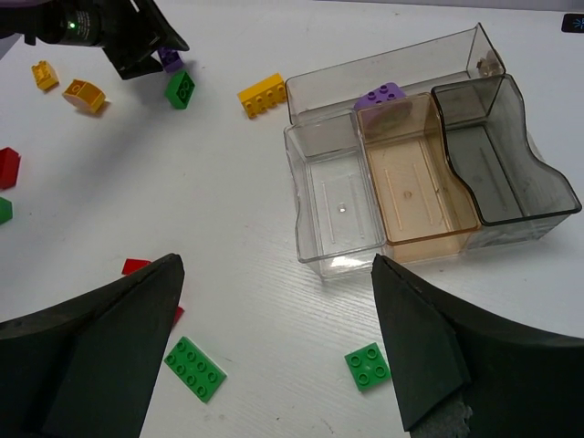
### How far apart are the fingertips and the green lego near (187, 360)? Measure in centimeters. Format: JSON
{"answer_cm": 27.1}

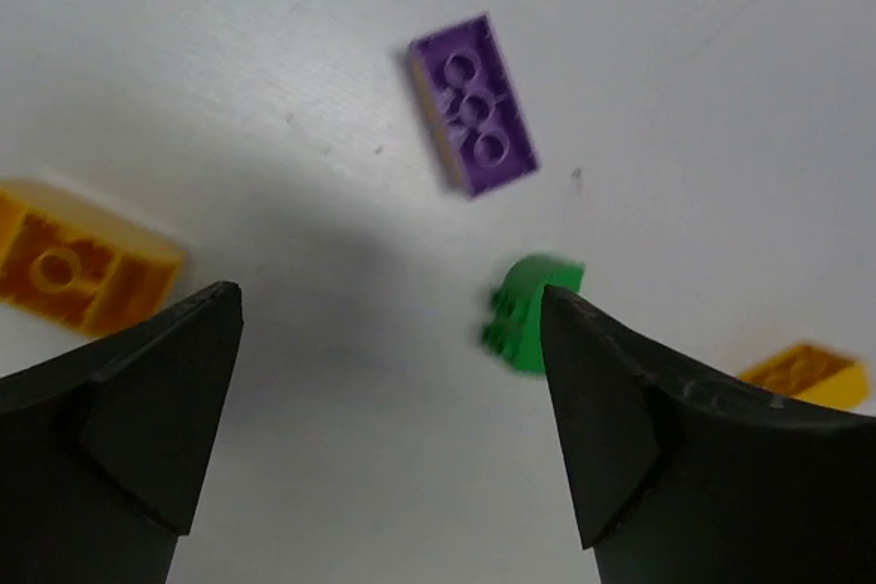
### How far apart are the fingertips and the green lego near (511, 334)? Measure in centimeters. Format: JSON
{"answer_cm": 10.1}

